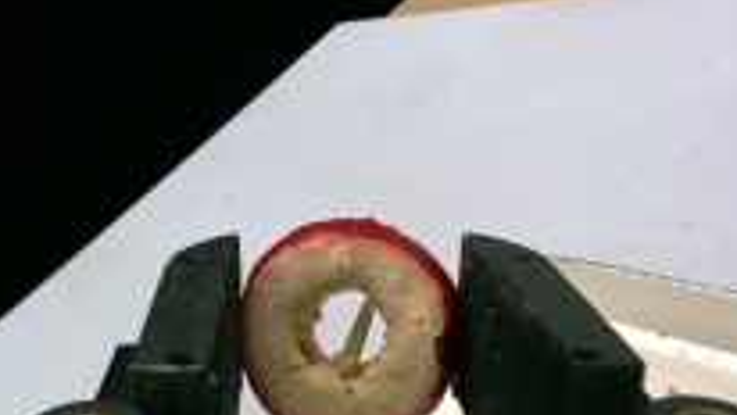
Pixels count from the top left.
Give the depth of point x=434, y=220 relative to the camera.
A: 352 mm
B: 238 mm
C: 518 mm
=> A: 352 mm
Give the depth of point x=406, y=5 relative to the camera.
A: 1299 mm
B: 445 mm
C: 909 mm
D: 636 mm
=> D: 636 mm
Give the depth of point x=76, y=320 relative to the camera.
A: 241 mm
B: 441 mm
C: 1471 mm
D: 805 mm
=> B: 441 mm
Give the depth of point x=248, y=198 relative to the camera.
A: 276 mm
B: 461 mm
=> B: 461 mm
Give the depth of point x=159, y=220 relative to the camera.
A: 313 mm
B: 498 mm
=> B: 498 mm
